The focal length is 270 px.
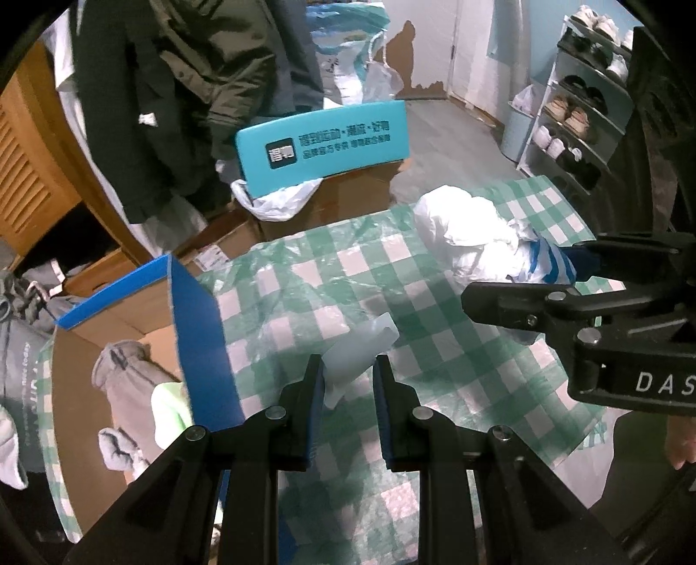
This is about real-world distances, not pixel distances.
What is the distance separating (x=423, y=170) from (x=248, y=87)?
841 millimetres

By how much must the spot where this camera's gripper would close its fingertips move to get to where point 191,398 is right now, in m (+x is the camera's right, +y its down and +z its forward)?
(-0.108, 0.039, 0.023)

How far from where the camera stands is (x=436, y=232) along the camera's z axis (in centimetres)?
10.3

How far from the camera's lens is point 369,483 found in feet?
0.676

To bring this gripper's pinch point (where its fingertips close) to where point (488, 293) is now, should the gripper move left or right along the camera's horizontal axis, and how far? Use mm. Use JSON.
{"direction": "right", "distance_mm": 59}

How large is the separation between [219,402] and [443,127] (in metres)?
1.555

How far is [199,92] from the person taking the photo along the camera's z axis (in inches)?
13.84

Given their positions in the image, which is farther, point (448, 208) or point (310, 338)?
point (310, 338)

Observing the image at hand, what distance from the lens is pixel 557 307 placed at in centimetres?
6.8

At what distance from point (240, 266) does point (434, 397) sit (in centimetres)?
27.7

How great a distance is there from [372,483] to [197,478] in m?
0.216

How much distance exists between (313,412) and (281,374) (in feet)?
0.596

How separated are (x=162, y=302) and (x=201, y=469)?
10.62 inches

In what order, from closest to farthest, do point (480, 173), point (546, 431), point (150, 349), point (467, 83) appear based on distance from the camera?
point (546, 431) → point (150, 349) → point (480, 173) → point (467, 83)

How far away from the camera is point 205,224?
731 millimetres

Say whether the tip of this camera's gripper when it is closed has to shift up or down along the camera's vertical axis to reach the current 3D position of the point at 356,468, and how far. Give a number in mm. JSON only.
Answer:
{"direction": "down", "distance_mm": 132}

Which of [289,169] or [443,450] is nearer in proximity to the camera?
[443,450]

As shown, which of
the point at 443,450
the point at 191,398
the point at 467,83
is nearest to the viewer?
the point at 443,450

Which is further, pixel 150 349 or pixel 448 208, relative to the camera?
pixel 150 349

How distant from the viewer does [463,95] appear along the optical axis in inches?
51.07

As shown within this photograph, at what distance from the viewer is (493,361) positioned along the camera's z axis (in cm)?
27.3

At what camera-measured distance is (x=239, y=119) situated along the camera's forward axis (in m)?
0.354

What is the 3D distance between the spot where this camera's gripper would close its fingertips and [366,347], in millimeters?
14

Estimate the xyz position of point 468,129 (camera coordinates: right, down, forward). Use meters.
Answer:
(0.707, -0.945, 1.210)

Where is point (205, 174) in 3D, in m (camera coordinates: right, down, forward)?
(-0.299, -0.249, 0.467)

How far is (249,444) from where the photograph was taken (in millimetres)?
63

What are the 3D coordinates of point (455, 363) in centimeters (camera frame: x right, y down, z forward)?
(12.3, 8.0, 27.5)
